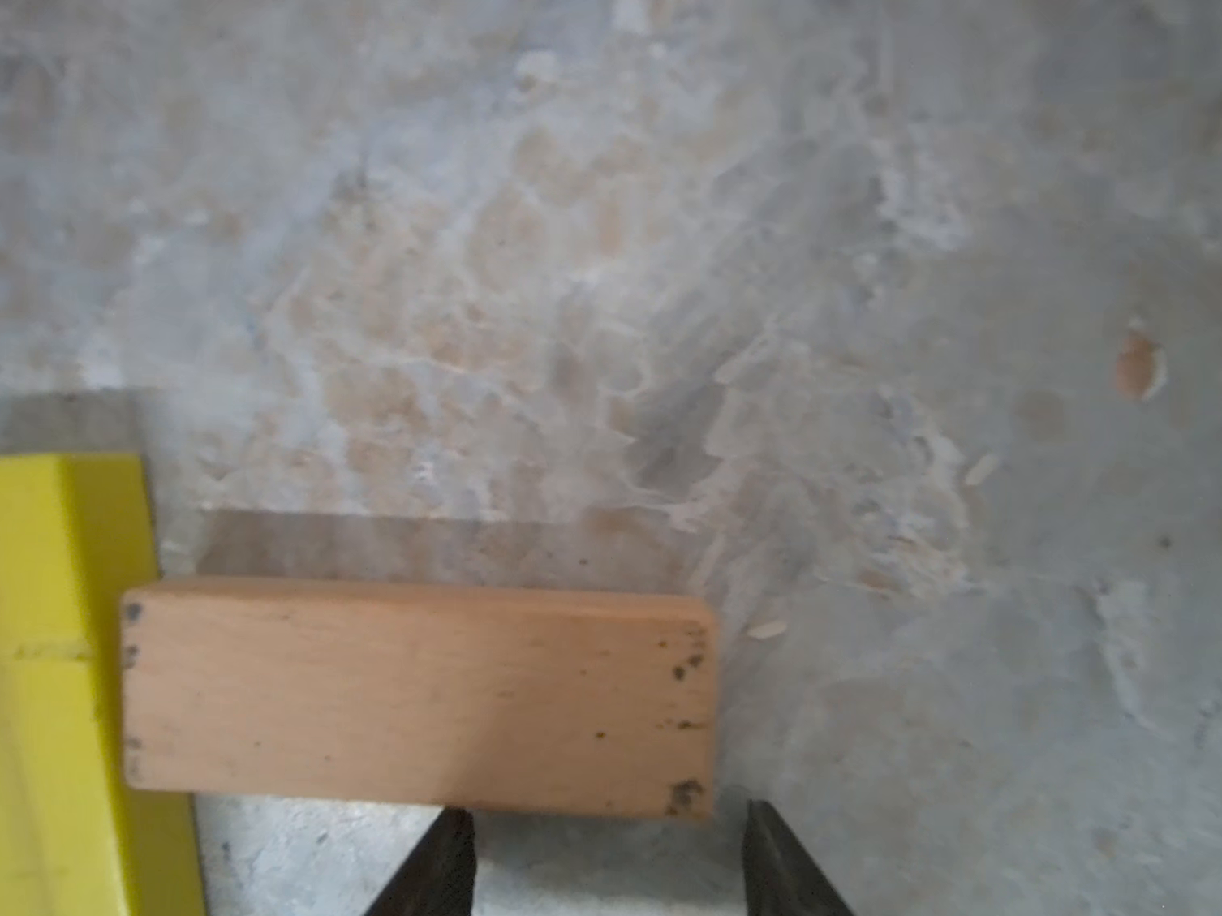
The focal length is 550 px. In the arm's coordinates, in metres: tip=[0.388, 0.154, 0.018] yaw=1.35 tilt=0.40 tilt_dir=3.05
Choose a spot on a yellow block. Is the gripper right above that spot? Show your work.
Yellow block: at (19, 535)
Where the gripper would land: (602, 817)
Error right in the picture ≈ -0.089 m
Error up in the picture ≈ 0.048 m
Picture right, in the arm's axes = (cos(yaw), sin(yaw)) = (cos(1.35), sin(1.35)) = (0.219, 0.976)
Picture up, in the arm's axes = (-sin(yaw), cos(yaw)) = (-0.976, 0.219)
Move = error right × picture right + error up × picture up = -0.089 × (0.219, 0.976) + 0.048 × (-0.976, 0.219) = (-0.066, -0.076) m
Goal = tip + move = (0.388, 0.154) + (-0.066, -0.076) = (0.322, 0.078) m
Length of the move = √((-0.066)² + (-0.076)²) = 0.101 m
Lined up (within 0.02 m)? 0.101 ≥ 0.02, so no
